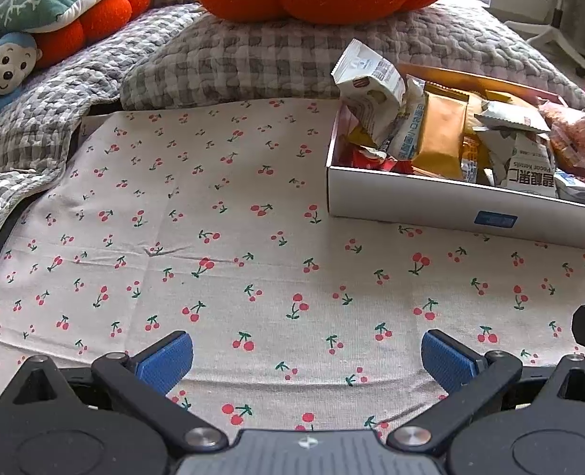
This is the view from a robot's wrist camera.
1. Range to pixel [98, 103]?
39.9 centimeters.
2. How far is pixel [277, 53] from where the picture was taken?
37.0 centimeters.
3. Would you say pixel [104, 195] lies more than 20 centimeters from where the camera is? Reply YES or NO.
YES.
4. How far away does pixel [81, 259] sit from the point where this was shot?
27.1 centimeters.
